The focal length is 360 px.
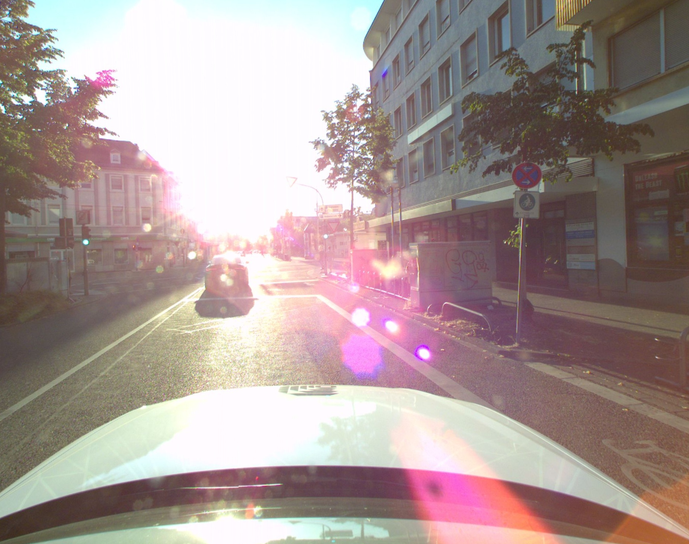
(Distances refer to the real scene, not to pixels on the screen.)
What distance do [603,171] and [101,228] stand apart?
4127 cm

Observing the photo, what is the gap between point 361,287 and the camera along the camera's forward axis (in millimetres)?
14209

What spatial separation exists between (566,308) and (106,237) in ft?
132

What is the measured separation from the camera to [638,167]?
9.10m

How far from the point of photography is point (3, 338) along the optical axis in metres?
6.61

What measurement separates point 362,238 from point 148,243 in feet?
105

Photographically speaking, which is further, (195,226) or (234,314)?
(195,226)

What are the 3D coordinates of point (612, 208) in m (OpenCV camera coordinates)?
(6.64, -1.61, 9.80)

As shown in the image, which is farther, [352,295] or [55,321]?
[352,295]

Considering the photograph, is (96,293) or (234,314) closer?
(234,314)

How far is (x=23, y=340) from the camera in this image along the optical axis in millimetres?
6310

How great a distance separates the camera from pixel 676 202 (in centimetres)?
1021

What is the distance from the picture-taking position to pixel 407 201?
69.2 ft

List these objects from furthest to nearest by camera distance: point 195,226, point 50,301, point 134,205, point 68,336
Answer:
point 195,226 → point 134,205 → point 50,301 → point 68,336

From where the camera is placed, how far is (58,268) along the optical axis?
11.5 metres

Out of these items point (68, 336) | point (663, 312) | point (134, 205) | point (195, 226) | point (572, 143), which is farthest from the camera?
point (195, 226)

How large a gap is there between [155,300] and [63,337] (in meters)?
5.67

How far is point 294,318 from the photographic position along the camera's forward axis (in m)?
8.18

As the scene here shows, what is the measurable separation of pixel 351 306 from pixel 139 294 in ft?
31.3

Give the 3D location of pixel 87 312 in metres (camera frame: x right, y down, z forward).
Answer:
(-7.53, 1.18, 9.65)

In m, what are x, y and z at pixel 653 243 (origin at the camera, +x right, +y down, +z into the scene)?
(6.90, -0.67, 8.97)

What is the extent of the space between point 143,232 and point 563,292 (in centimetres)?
3966

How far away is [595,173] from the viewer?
10071 millimetres
